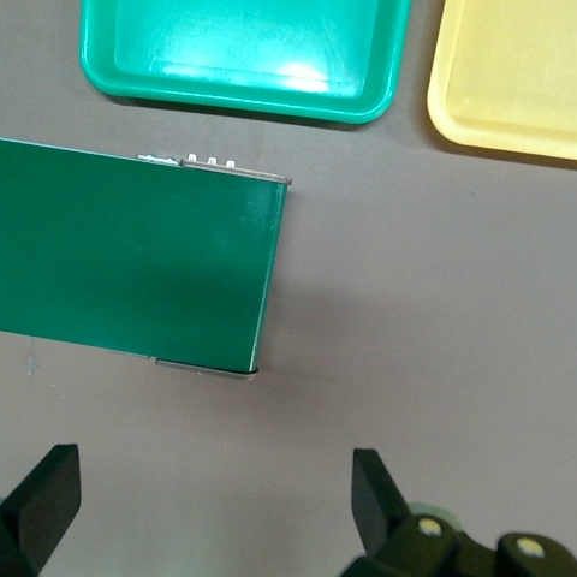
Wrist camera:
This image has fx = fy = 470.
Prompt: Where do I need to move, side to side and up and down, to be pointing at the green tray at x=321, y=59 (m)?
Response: 0.071 to the right / 0.223 up

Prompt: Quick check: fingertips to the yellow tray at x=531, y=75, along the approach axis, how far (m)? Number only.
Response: 0.234

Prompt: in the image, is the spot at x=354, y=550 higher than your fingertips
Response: no

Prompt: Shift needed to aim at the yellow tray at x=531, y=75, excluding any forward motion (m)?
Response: 0.242 to the right / 0.209 up

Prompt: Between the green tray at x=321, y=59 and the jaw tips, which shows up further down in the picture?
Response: the jaw tips

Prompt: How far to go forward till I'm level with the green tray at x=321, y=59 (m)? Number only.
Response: 0.244

